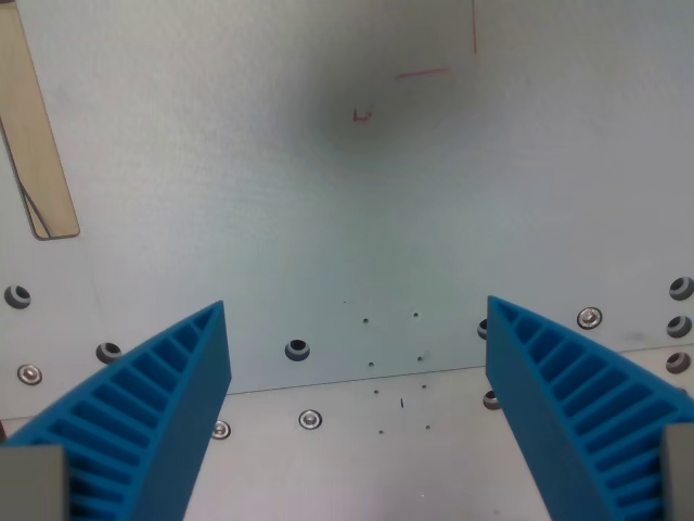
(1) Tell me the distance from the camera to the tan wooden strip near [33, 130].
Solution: 41.8 centimetres
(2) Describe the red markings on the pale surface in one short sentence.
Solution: There are a few thin red lines and a small angular red mark.
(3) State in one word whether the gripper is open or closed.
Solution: Open
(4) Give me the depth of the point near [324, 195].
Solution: 43.8 centimetres
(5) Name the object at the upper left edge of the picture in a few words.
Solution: A light wooden strip
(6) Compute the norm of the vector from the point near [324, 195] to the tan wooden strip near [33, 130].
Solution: 18.8 centimetres
